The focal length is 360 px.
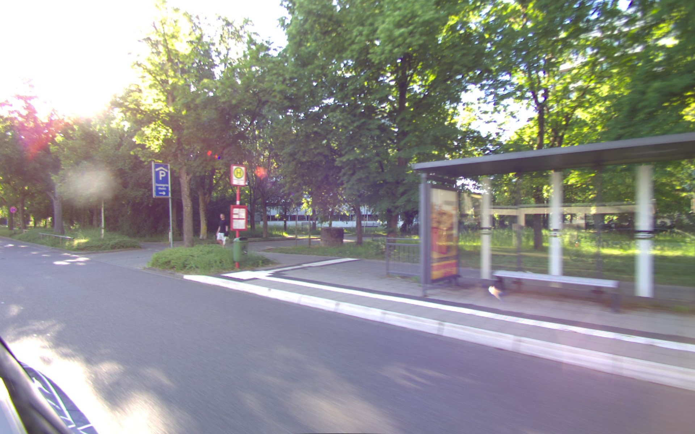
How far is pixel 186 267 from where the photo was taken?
11071 millimetres

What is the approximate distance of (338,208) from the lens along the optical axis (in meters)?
17.3

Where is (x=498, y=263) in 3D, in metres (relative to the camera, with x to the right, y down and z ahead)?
(5.04, 1.48, 11.61)

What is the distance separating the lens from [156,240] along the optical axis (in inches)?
1122

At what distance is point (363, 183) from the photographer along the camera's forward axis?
12622 millimetres

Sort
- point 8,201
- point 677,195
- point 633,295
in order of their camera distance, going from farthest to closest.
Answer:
1. point 8,201
2. point 677,195
3. point 633,295

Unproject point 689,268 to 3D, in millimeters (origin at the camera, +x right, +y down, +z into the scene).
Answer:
(9088, 1343, 9465)

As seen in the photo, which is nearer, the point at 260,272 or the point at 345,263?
the point at 260,272

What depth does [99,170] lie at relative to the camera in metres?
19.8

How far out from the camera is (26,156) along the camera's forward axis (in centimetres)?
2358

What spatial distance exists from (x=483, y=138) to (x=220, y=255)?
35.6 ft

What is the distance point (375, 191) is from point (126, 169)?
1742 centimetres

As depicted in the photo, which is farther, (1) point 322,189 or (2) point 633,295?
(1) point 322,189

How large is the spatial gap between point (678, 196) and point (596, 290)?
6735mm

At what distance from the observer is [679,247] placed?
51.0 feet

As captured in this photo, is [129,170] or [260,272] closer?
[260,272]

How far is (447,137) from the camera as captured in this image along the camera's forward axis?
12131 millimetres

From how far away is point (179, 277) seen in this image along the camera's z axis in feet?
34.8

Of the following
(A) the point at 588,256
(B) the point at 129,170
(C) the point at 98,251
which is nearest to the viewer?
(A) the point at 588,256

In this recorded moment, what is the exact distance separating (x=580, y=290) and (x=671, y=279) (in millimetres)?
2873

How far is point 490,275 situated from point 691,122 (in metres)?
4.93

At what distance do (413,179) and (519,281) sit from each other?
5409 millimetres

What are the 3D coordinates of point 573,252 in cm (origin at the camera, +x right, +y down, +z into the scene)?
(931, 145, 1454)
